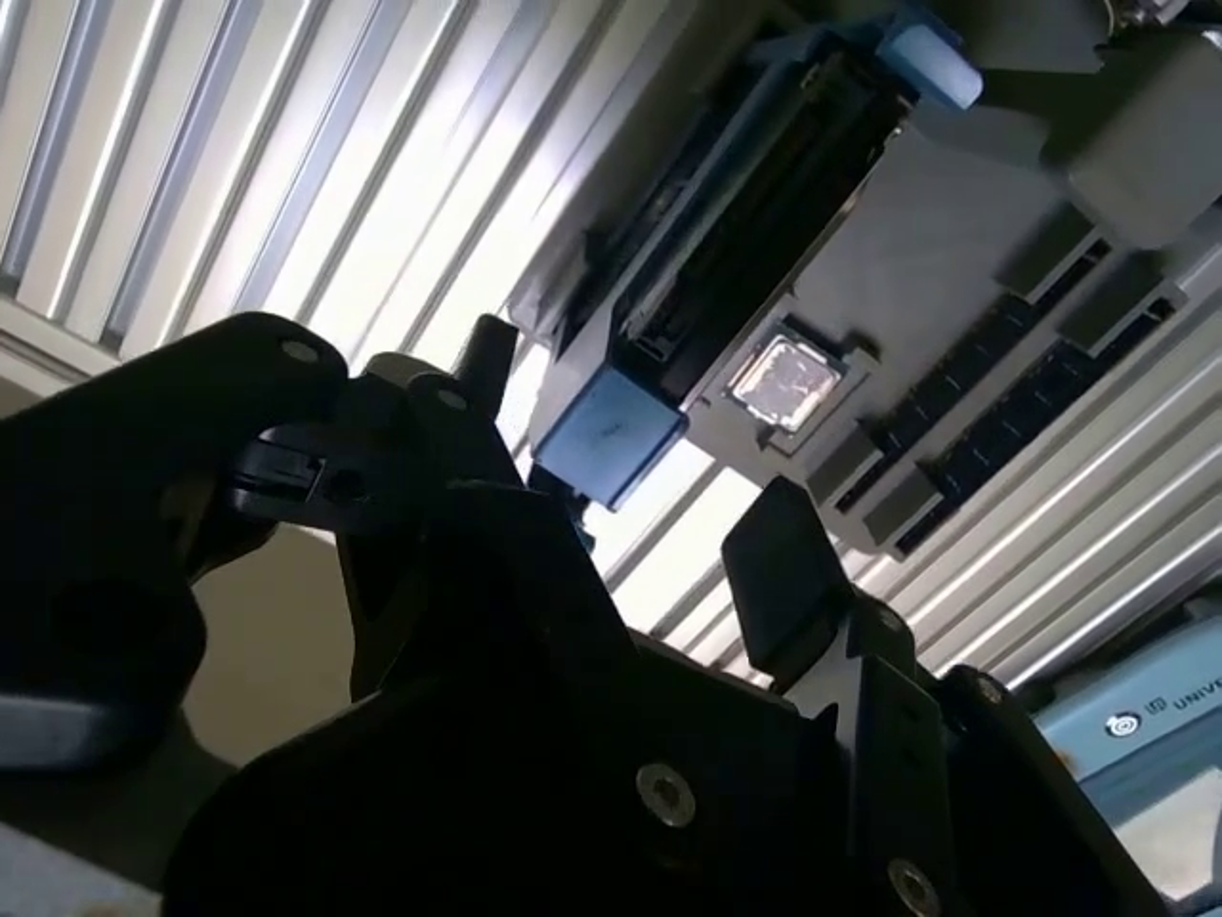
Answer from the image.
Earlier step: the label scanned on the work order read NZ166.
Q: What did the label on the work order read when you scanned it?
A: The work order label read NZ166.
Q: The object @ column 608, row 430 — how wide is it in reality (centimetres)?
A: 2.0 cm.
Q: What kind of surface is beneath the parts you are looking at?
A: They are over a light metallic surface with long parallel grooves.
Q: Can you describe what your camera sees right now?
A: Black gripper fingers fill the lower part of the view, in front of a grey board with a square metallic chip, long dark slots and a blue-ended dark part, on a grooved metallic surface.
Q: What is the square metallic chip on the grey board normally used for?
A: It looks like a computer processor, which carries out a computer's instructions.
